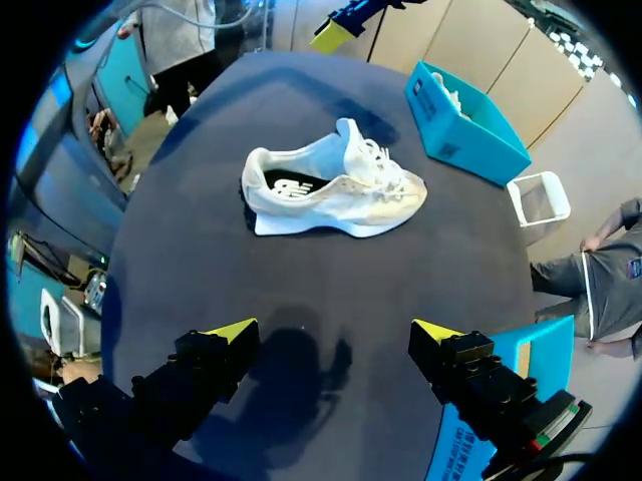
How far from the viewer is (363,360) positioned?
266 millimetres

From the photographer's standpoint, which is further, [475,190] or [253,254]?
[475,190]

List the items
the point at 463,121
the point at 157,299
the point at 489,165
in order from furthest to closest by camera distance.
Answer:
the point at 489,165 > the point at 463,121 > the point at 157,299

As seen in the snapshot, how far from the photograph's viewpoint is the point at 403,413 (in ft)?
0.792

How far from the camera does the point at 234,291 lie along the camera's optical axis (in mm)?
269

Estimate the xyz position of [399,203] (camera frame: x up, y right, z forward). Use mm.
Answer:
(63, 95, 297)

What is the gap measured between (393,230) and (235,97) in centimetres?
53.1

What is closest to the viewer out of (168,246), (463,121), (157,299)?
(157,299)

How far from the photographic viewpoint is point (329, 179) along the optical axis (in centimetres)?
30.4

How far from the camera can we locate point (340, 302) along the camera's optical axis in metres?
0.290

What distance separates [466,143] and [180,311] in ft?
2.082

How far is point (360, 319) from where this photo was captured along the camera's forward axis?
286 millimetres

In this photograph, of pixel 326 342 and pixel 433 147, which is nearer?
pixel 326 342

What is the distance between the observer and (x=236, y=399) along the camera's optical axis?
21.4 centimetres

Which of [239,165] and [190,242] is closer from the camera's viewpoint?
[190,242]

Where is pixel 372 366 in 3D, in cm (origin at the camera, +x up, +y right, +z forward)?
(-17.1, 5.3, 26.4)

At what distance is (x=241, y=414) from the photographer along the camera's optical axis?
0.206 metres

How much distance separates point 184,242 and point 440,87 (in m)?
0.628

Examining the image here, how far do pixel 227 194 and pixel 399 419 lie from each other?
18.23 inches

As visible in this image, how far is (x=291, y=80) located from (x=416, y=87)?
37.6cm

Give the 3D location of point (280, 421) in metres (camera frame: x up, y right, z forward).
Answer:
(-0.246, -0.077, 0.214)

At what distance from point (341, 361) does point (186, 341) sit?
24.3cm

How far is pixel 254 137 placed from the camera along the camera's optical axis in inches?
14.55
